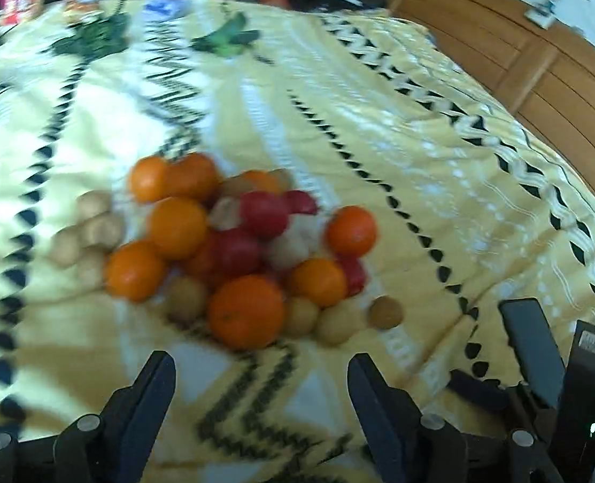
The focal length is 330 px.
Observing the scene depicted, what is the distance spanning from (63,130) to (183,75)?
0.218 meters

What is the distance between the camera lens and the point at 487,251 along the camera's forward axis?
312mm

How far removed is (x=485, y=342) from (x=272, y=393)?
0.192m

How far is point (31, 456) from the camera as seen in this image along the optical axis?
0.161 feet

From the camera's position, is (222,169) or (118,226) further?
(222,169)

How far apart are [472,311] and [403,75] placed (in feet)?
2.085

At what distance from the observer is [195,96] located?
1.186 feet

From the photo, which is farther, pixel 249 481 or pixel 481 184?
pixel 481 184

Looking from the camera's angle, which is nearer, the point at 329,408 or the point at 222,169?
the point at 329,408

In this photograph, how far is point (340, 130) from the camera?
0.407m

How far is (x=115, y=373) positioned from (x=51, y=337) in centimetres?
3.9

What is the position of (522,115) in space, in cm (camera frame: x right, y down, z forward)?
(65.5, -37.8, 74.0)

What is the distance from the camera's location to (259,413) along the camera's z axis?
5.65 inches

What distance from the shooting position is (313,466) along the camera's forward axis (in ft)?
0.445

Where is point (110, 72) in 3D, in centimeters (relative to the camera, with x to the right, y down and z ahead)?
(-23.9, -23.5, 34.6)

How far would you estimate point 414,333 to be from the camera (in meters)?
0.223

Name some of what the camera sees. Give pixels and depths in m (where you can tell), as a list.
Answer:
- wooden headboard (587, 95)
- yellow patterned bedspread (372, 95): 0.585 m

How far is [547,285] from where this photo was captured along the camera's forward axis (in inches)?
12.76
